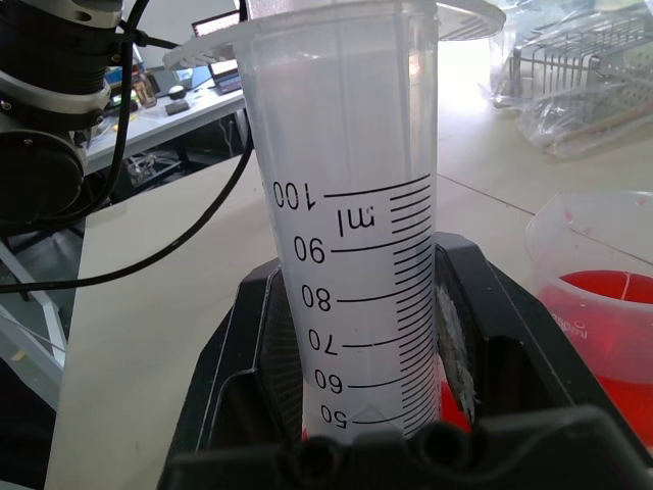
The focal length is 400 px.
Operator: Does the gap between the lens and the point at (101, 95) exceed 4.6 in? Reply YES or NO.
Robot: YES
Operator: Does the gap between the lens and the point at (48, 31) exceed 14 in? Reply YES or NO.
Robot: NO
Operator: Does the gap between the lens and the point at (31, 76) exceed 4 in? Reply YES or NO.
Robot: YES
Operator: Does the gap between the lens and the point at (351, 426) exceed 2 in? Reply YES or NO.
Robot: YES
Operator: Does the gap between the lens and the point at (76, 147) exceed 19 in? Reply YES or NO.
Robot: NO
